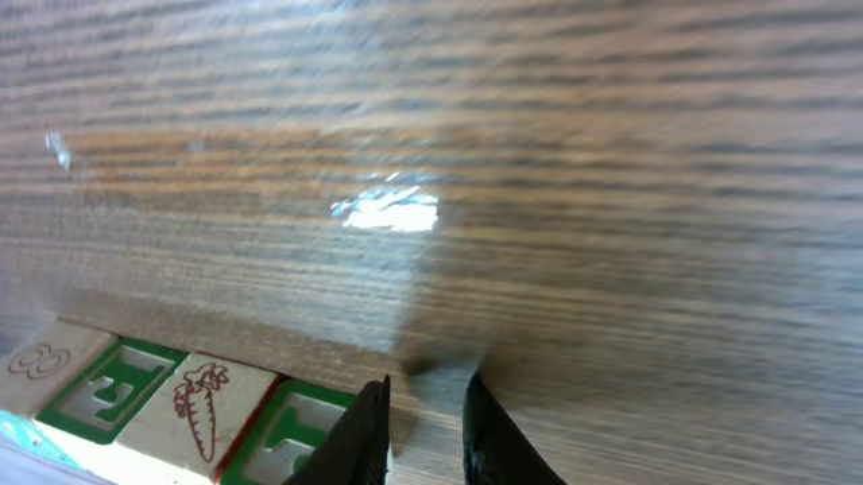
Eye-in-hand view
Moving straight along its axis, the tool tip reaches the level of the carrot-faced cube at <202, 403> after 1.1 cm.
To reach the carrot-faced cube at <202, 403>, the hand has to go left.
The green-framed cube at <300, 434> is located 3.2 cm from the end effector's fingertips.
